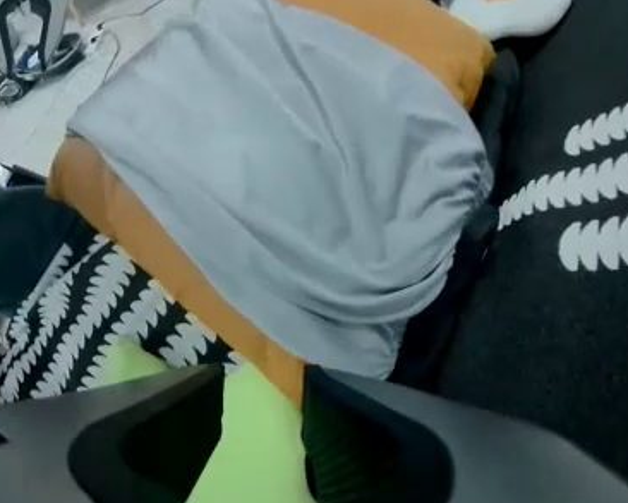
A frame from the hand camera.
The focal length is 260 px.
The distance between the lens and the point at <333, 344> is 7.0 inches.
Seen from the camera, the point at <275, 397> lies at a depth of 7.3 inches.
The direct distance between the point at <333, 344> and the point at <126, 395> works out to 5.5 inches.
From the viewpoint of this photo, the point at <414, 203> is 7.0 inches away.
